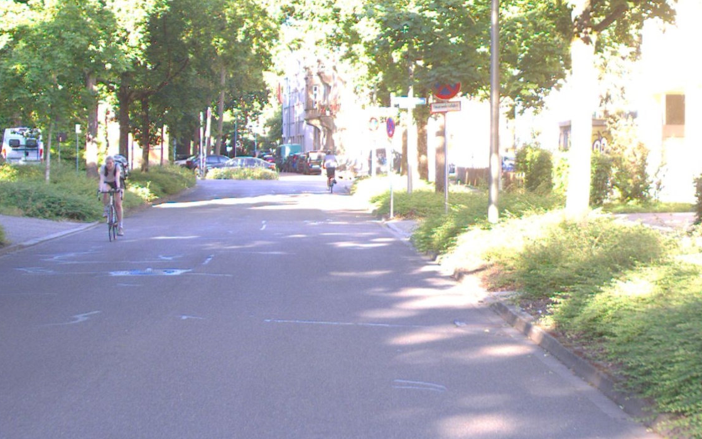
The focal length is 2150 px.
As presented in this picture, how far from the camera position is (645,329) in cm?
1513

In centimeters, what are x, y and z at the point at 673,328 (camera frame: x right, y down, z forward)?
(210, 70, 1400)

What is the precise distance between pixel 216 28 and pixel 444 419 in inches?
2443

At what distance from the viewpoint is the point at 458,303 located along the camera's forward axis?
22.7 m

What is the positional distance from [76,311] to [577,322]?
503cm

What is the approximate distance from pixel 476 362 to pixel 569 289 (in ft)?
21.1

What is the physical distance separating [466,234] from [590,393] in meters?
17.7

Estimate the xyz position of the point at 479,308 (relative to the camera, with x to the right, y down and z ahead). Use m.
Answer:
(1.33, 0.91, 22.27)

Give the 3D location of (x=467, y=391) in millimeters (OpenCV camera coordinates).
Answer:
(765, 1121, 14122)

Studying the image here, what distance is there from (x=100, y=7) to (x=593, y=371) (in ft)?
131

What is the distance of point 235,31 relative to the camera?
243 ft

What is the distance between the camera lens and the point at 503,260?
27953 mm

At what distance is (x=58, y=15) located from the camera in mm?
55788

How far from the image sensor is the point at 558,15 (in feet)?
110

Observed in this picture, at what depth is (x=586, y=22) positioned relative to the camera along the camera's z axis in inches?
1346

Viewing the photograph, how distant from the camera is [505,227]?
3053 centimetres

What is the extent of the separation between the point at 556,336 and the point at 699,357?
587cm

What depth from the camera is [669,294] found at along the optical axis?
16922mm
